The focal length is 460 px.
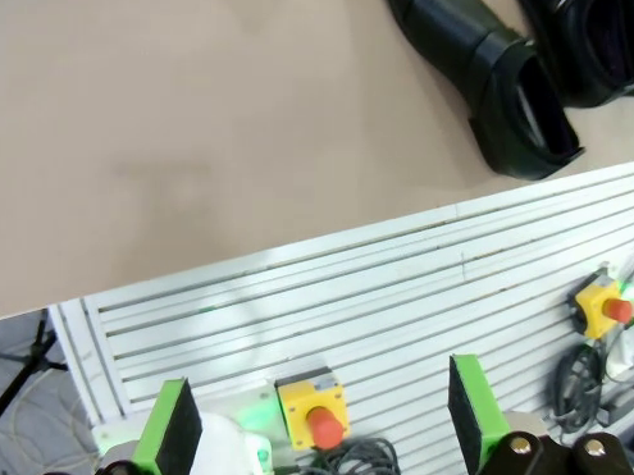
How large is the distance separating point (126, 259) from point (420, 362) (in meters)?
0.43

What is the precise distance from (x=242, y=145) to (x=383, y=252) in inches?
10.54

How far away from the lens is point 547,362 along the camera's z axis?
0.70 metres

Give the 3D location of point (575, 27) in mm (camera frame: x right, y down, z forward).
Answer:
(258, -211, 383)

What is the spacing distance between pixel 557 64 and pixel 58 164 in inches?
19.43

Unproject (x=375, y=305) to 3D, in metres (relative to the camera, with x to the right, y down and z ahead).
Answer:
(0.076, 0.087, 0.594)

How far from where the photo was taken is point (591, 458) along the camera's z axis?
8.3cm

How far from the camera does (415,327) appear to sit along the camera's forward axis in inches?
24.23

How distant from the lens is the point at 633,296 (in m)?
0.69

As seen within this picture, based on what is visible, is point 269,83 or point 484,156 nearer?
point 269,83

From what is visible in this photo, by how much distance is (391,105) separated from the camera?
0.42 meters

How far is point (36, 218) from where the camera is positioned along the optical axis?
0.34 metres

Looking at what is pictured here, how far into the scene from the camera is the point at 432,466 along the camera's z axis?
663 millimetres

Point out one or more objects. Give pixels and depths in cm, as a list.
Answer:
- white slatted panel (390, 305): 59.9 cm

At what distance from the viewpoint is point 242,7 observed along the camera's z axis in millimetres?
367

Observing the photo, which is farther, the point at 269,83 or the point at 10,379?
the point at 10,379

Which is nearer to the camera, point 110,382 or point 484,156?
point 484,156

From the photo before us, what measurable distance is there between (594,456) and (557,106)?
37.4 cm
